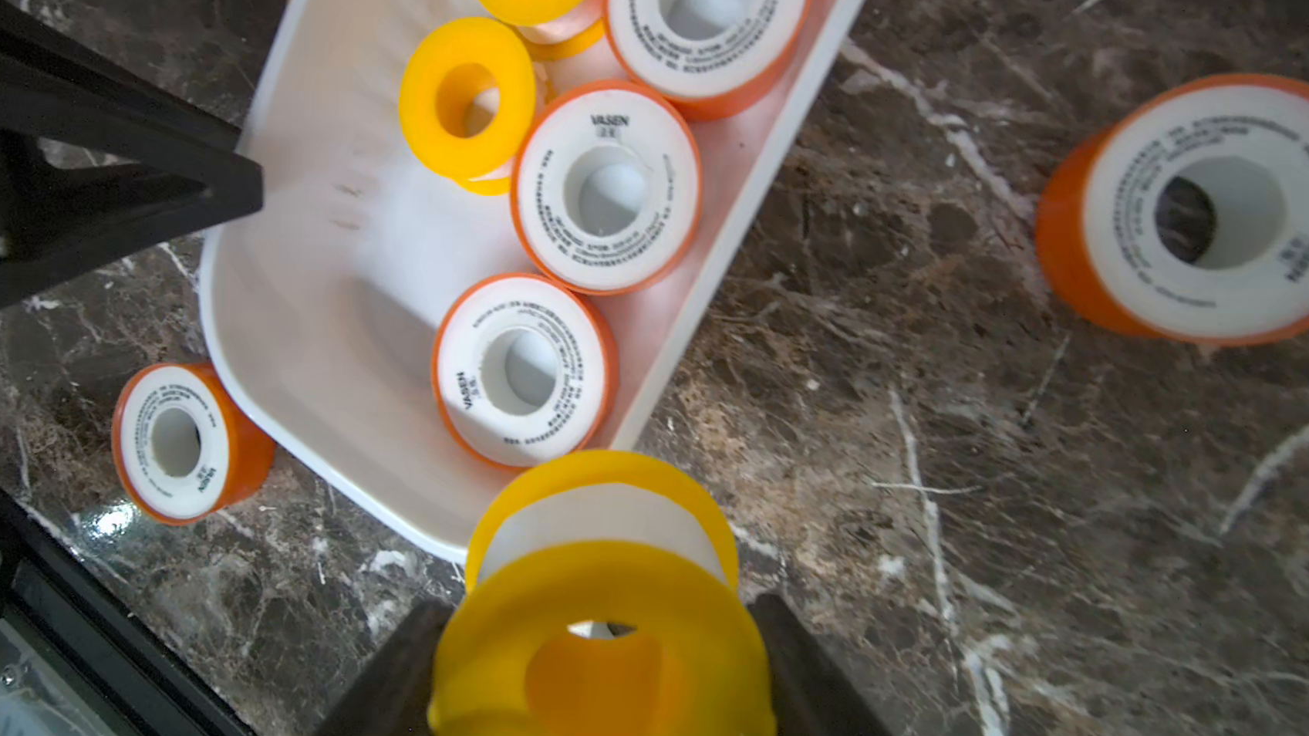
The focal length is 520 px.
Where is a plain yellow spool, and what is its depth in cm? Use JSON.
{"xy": [605, 686], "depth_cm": 9.2}
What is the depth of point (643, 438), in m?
0.214
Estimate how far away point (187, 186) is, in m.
0.171
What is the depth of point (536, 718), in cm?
8.8
